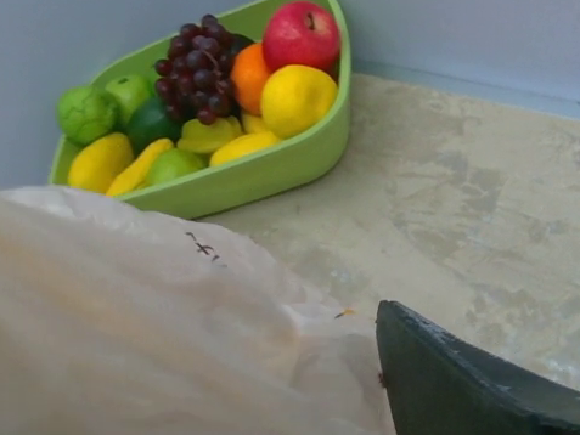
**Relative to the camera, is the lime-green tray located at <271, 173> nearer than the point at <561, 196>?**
No

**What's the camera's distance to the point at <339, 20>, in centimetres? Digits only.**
55.6

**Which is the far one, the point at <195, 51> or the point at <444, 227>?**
point at <195, 51>

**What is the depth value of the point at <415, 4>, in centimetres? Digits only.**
54.5

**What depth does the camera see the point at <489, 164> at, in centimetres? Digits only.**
47.5

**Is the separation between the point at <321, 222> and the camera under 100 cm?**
Yes

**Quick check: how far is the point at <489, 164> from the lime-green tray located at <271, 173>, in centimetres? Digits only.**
19.5

